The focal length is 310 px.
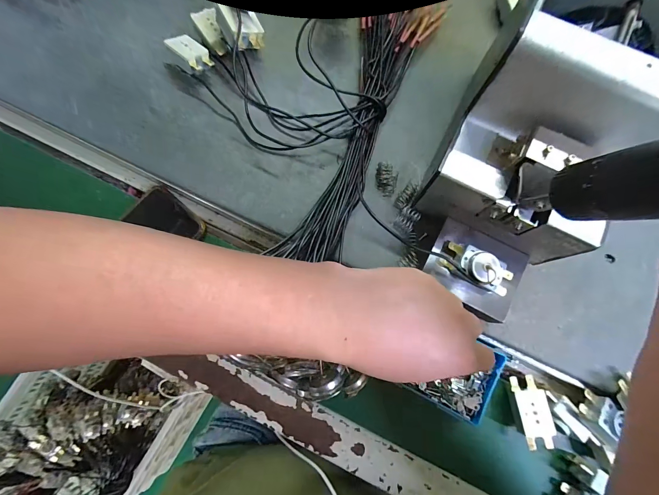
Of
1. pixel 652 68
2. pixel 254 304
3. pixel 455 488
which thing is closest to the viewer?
pixel 254 304

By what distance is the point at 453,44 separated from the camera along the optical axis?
34.5 cm

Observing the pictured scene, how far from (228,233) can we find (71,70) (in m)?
0.250

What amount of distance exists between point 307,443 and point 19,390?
2.338ft

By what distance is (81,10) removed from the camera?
368 mm

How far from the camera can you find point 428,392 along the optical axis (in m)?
0.284

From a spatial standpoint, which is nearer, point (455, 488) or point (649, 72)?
point (649, 72)

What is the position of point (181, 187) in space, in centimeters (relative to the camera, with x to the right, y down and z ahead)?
(-15.1, -6.1, 31.3)

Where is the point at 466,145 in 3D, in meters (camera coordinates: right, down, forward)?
(0.105, -0.078, 0.235)

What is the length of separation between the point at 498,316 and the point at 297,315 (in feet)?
0.638

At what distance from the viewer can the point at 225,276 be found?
14.8 centimetres

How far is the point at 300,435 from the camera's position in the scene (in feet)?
0.944

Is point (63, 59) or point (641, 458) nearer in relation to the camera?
point (641, 458)

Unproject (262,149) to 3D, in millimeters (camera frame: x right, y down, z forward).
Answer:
(-69, -101, 317)

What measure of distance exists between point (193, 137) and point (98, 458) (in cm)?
70.9

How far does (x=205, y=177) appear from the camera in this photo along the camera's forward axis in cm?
30.9

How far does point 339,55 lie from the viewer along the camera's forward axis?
1.147ft

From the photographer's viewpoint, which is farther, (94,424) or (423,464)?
(94,424)

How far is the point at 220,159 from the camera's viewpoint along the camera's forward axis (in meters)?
0.314

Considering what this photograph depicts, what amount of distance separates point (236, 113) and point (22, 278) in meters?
0.231

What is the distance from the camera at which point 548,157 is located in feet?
0.665

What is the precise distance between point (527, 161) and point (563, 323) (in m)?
0.167

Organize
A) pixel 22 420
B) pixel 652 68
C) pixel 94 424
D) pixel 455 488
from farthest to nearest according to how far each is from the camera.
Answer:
pixel 22 420 > pixel 94 424 > pixel 455 488 > pixel 652 68
